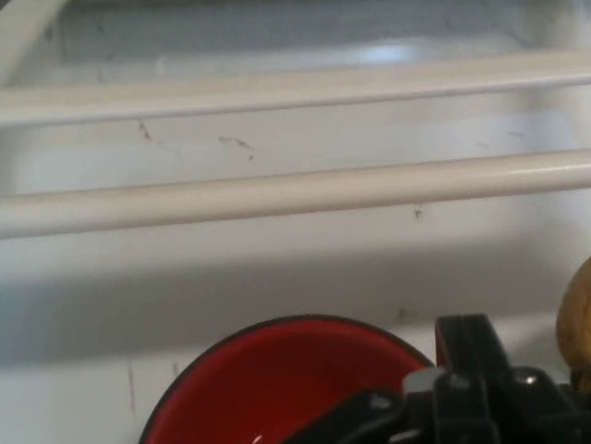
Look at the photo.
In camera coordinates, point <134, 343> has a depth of 42.7cm.
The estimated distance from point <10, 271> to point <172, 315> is 10.5cm.
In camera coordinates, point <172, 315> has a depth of 43.7cm.
